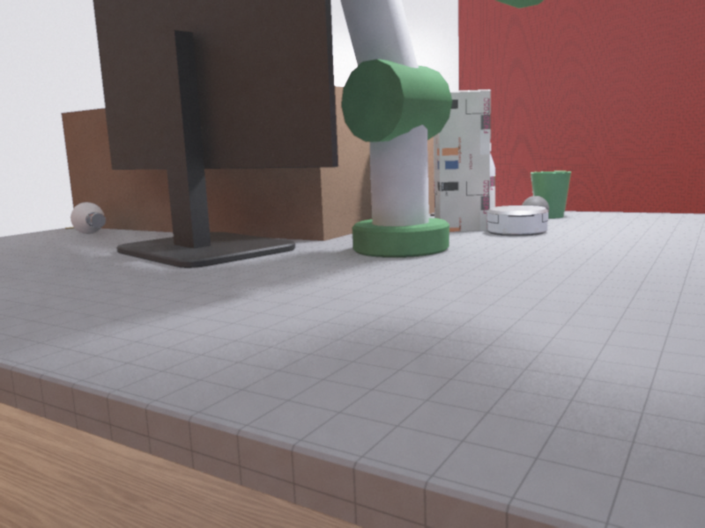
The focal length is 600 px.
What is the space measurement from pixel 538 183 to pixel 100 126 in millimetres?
781

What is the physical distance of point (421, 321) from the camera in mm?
447

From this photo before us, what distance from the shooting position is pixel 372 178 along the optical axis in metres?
0.74

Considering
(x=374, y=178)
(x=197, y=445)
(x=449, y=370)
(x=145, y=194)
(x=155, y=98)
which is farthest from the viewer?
(x=145, y=194)

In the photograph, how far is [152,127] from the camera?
866 millimetres

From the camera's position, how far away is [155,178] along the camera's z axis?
1033 millimetres

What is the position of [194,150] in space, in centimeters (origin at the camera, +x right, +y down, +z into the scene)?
(-20.2, -14.5, 76.5)

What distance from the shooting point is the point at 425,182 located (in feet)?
2.40

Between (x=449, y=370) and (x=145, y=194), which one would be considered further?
(x=145, y=194)

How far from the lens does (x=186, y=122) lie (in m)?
0.75

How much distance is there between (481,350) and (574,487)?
0.16 metres

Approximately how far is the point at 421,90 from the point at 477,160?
0.727 feet

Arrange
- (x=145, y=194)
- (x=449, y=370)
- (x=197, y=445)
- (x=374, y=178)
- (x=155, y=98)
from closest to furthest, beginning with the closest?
(x=197, y=445)
(x=449, y=370)
(x=374, y=178)
(x=155, y=98)
(x=145, y=194)

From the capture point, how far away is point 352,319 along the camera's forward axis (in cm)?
45.9

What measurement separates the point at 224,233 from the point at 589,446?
73.5cm

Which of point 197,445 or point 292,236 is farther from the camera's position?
point 292,236

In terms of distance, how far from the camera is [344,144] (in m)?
0.89

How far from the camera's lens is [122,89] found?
91.8 centimetres

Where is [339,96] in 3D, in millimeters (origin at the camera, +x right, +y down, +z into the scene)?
(-19, -245, 873)

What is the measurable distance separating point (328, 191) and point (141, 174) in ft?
1.27

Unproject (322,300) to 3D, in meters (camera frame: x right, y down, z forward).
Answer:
(-0.026, 0.032, 0.522)

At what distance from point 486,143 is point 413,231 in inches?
10.12

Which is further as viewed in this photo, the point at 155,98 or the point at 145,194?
the point at 145,194
